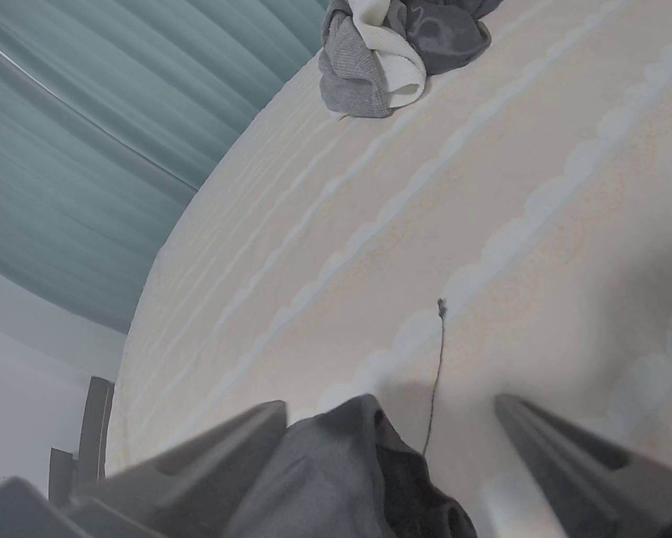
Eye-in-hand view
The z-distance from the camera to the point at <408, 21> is 0.182 m.
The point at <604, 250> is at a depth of 0.069 m.
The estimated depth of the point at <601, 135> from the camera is 0.081 m.
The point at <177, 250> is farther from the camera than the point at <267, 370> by 0.604 m.
